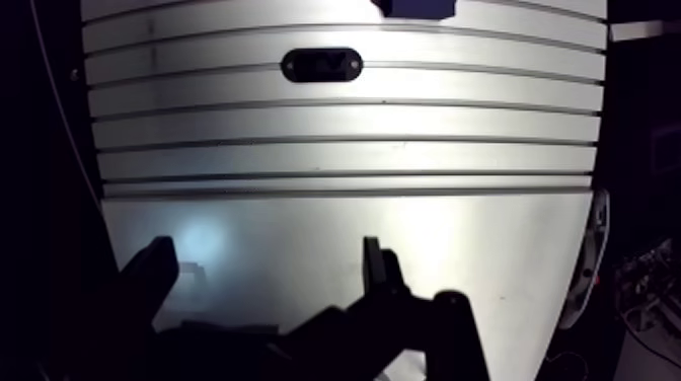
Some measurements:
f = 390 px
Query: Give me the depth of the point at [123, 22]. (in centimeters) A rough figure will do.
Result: The point at [123, 22] sits about 45 cm away.
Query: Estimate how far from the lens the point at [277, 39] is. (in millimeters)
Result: Its depth is about 468 mm.
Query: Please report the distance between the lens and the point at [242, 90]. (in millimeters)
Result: Around 492 mm.
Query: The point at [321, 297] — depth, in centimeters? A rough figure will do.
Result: About 60 cm from the camera.
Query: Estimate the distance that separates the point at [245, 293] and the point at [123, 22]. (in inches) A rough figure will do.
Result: 18 in
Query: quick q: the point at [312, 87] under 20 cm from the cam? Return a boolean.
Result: false
